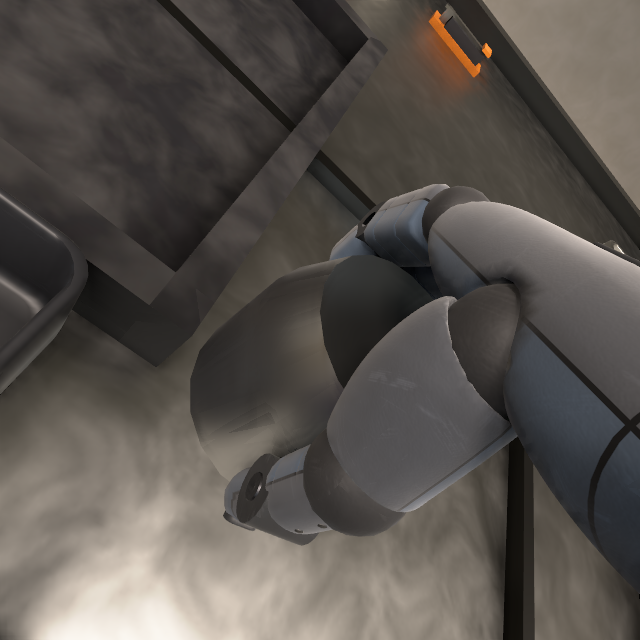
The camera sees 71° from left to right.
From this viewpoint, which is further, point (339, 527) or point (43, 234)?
point (43, 234)

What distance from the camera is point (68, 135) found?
0.27 meters

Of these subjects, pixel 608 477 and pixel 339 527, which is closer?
pixel 608 477

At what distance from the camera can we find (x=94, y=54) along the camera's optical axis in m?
0.30

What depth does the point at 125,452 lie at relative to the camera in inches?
9.15

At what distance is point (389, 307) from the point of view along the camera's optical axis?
12.7 cm

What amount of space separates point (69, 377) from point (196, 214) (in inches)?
5.18

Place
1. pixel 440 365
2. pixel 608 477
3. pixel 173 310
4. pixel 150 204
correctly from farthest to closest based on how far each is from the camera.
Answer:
pixel 150 204 > pixel 173 310 > pixel 440 365 > pixel 608 477

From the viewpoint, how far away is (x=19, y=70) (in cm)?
26.1

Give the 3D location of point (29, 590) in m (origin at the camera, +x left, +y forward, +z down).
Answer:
(0.122, 0.189, 0.114)

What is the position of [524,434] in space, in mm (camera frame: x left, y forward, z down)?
(-28, 61, 16)

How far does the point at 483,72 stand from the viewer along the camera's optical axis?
1.04m

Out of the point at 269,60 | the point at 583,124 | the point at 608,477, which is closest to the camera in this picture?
the point at 608,477

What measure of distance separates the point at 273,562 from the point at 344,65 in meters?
0.52

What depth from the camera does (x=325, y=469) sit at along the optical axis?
3.37 inches

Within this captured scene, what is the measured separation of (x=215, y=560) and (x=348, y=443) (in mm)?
200

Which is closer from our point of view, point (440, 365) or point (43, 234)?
point (440, 365)

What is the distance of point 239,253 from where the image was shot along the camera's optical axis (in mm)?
265

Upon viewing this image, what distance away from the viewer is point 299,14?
19.98 inches

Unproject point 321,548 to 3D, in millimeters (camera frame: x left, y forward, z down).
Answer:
(-1, 281, 144)

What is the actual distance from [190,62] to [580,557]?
62.6 cm

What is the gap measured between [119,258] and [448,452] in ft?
0.63

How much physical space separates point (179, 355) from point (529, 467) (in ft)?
1.16
